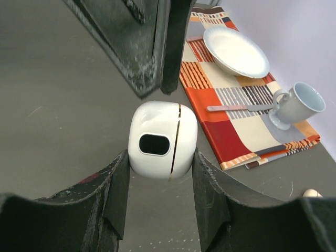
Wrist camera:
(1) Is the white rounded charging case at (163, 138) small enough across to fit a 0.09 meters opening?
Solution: Yes
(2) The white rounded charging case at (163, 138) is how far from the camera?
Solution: About 0.127 meters
